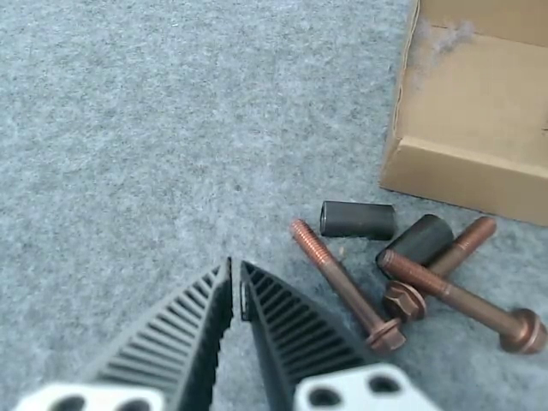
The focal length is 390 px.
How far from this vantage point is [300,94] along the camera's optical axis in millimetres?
230

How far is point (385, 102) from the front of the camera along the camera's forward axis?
8.87 inches

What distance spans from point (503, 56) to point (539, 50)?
0.069 ft

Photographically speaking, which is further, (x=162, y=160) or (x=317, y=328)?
(x=162, y=160)

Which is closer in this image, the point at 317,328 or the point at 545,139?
the point at 317,328

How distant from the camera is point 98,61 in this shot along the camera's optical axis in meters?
0.25

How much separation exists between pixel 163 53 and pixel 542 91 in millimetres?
232

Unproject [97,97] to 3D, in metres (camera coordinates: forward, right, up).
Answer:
(0.236, -0.108, 0.069)

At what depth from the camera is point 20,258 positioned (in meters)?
0.19

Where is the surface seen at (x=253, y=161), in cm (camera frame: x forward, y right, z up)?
(20.9, -1.1, 2.7)

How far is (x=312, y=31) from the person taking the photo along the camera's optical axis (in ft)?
0.83

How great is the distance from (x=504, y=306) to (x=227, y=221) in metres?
0.13

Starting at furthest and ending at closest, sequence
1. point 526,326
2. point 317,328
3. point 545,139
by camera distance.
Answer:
1. point 545,139
2. point 526,326
3. point 317,328

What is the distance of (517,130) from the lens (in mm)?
215

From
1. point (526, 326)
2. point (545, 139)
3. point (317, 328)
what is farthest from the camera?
point (545, 139)

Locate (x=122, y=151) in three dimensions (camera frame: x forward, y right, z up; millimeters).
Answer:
(216, -84, 33)

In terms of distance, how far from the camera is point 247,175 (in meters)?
0.20

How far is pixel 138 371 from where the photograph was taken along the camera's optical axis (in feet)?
0.27

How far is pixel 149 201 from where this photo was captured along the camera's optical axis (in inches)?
7.87

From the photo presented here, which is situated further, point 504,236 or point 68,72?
point 68,72

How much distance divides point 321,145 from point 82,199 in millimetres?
130

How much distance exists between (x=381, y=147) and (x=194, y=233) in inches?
4.32

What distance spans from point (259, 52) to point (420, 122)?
10.9 cm
